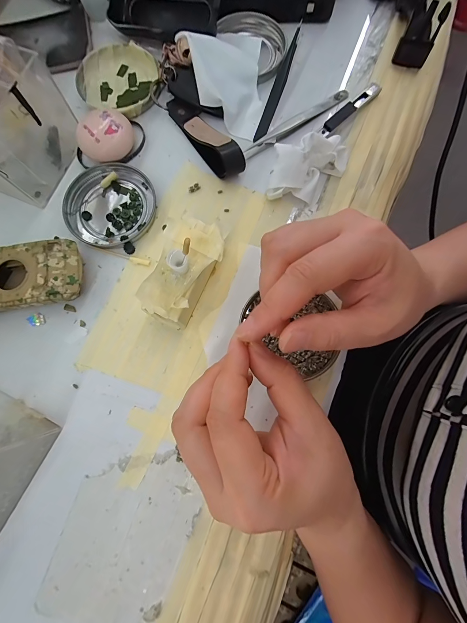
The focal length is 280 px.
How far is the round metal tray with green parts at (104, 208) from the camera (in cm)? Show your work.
Endpoints: (61, 208), (156, 208)
True span ≈ 8.5 cm
Span in pixels = 156 - 61 = 95 px
Depth = focal length * true span / span in pixels = 280 * 8.5 / 95 = 25.1 cm
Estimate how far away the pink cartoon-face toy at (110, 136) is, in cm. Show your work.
Endpoints: (76, 139), (145, 139)
True span ≈ 6.2 cm
Span in pixels = 145 - 76 = 69 px
Depth = focal length * true span / span in pixels = 280 * 6.2 / 69 = 25.2 cm
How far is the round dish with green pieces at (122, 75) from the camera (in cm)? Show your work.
Endpoints: (75, 77), (158, 77)
True span ≈ 8.2 cm
Span in pixels = 158 - 75 = 83 px
Depth = focal length * true span / span in pixels = 280 * 8.2 / 83 = 27.7 cm
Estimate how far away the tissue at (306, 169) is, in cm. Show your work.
Endpoints: (272, 169), (345, 169)
True span ≈ 6.2 cm
Span in pixels = 345 - 272 = 73 px
Depth = focal length * true span / span in pixels = 280 * 6.2 / 73 = 23.8 cm
